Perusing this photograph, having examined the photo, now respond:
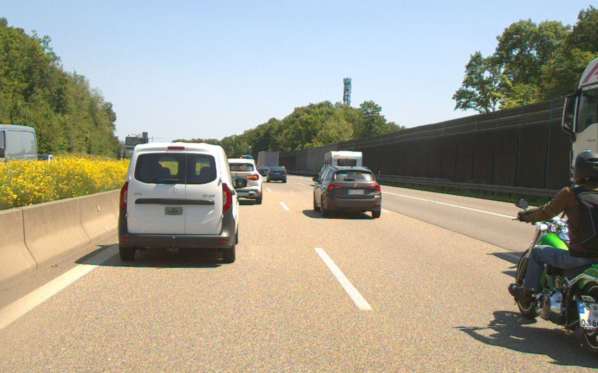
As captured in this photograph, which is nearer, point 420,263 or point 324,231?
point 420,263

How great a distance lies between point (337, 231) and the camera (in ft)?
59.9

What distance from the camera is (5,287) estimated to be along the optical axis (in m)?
9.13

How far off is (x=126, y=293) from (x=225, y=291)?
119cm

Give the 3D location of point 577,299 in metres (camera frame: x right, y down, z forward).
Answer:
(2.43, 0.94, 6.93)

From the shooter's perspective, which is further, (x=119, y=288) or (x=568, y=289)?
(x=119, y=288)

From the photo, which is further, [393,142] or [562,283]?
[393,142]

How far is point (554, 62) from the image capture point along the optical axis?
81240mm

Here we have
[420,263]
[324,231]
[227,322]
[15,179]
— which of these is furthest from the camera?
[324,231]

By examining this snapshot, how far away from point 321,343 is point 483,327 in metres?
1.79

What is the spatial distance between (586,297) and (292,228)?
12280mm

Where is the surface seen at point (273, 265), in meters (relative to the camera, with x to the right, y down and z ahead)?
(-0.40, 1.17, 11.96)

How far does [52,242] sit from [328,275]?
4.31 meters

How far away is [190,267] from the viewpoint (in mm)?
11453

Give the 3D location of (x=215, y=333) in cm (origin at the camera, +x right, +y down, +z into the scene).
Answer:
(-78, 129, 714)

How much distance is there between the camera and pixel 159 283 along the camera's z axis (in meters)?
10.0

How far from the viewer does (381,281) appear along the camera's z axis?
10.5m

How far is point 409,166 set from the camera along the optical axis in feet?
227

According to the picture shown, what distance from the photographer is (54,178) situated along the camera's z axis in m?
14.9

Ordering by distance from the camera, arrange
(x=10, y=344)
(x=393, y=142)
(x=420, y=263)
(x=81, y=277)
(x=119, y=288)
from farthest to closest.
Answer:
(x=393, y=142) > (x=420, y=263) > (x=81, y=277) > (x=119, y=288) > (x=10, y=344)

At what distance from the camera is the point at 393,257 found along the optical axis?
13365mm

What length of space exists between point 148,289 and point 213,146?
2329mm

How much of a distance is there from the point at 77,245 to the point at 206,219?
351cm
